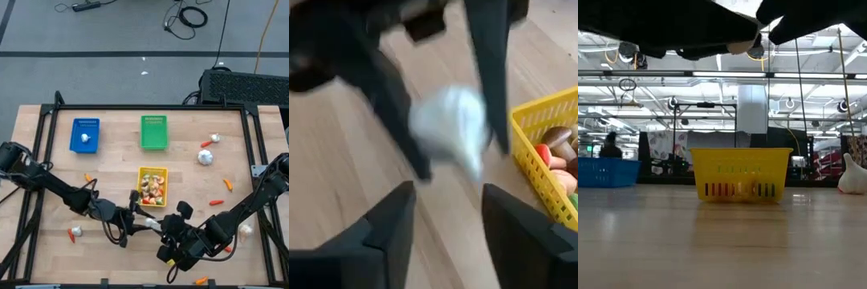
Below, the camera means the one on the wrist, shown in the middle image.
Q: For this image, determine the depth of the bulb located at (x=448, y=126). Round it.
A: About 0.11 m.
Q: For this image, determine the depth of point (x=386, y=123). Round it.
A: About 0.12 m.
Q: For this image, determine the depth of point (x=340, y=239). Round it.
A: About 0.06 m.
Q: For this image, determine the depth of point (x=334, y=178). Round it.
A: About 0.27 m.
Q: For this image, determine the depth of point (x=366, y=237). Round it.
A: About 0.06 m.
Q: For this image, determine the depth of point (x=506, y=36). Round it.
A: About 0.11 m.
